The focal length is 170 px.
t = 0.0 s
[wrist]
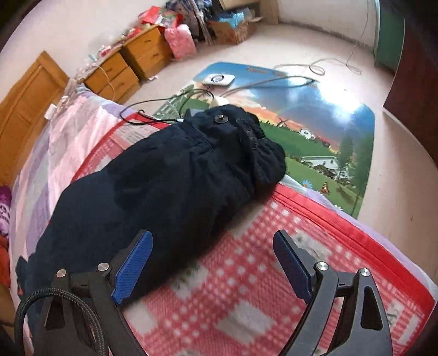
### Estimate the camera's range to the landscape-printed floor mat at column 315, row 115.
33.2 cm

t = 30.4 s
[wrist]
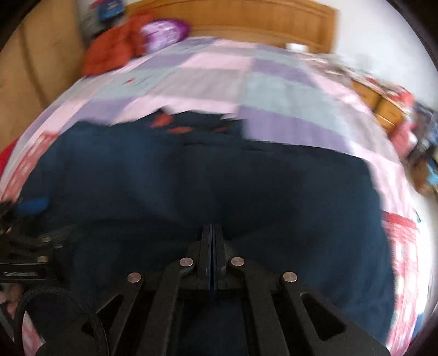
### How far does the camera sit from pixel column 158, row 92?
44.5 cm

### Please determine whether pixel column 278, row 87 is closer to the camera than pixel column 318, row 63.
Yes

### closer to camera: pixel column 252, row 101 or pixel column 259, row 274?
Pixel column 259, row 274

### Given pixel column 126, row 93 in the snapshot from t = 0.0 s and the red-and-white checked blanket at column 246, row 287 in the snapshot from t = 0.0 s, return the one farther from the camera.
Pixel column 126, row 93 in the snapshot from t = 0.0 s

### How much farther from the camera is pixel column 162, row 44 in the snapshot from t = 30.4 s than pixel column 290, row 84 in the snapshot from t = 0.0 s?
49.3 cm

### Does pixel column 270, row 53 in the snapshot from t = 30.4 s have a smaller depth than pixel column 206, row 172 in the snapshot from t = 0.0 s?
No

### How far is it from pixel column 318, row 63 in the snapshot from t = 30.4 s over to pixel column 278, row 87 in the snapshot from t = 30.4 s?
85.3 cm

